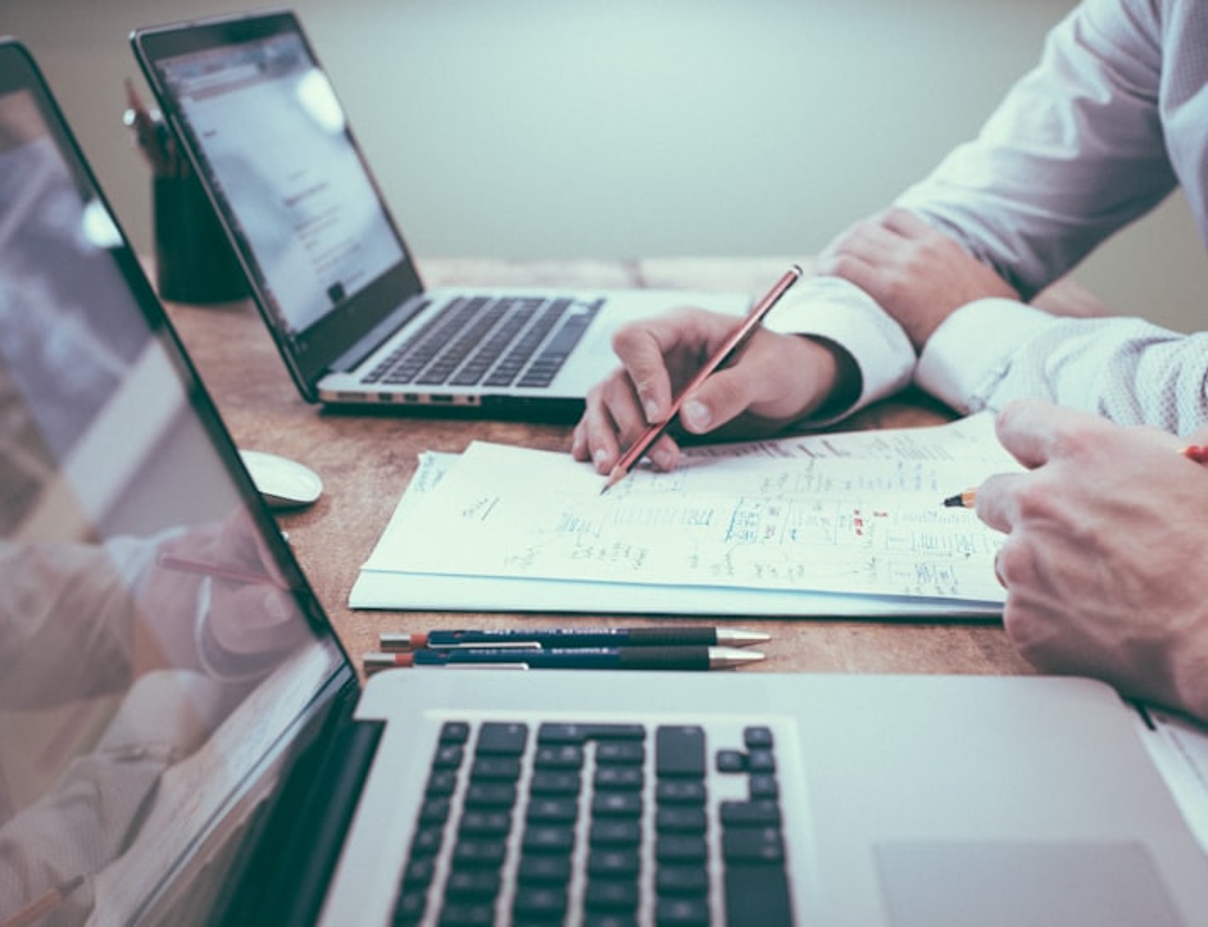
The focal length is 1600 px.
The 3D distance between the white paper @ (699, 529) and the surface at (130, 295) comes to 24.2 centimetres.
The black pen @ (573, 658) lies at roughly 53.6 centimetres from the camera.
Measured point to point, the laptop keyboard @ (597, 827) and the black pen @ (573, 658) are 9.4 centimetres apart.
Looking at the white paper @ (699, 529) and the surface at (852, 348), the one further back is the surface at (852, 348).
